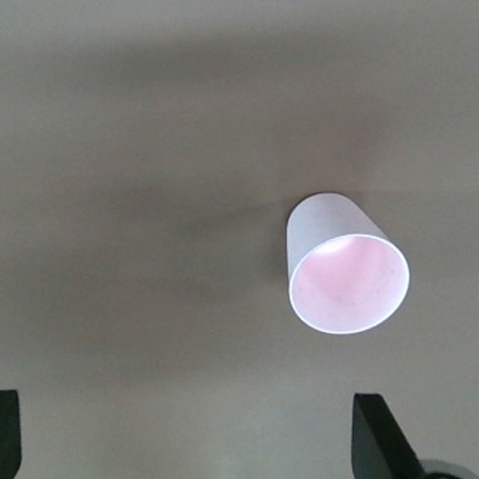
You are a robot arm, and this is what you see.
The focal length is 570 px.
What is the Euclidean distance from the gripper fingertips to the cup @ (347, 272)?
10.3 in
